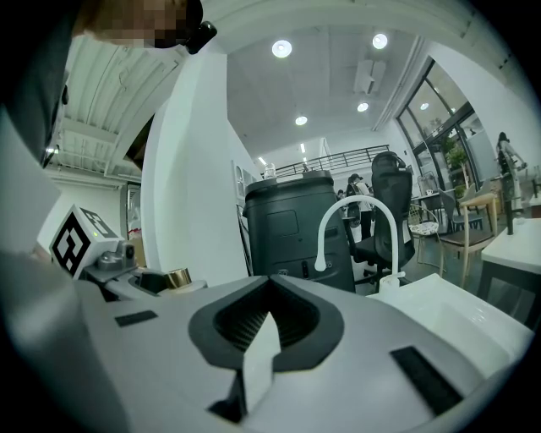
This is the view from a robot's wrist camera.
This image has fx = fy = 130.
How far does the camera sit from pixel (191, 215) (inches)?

roughly 12.2 in

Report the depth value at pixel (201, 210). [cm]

roughly 34.8 cm

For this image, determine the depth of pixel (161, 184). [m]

roughly 0.340 m

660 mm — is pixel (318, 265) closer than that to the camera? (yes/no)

yes

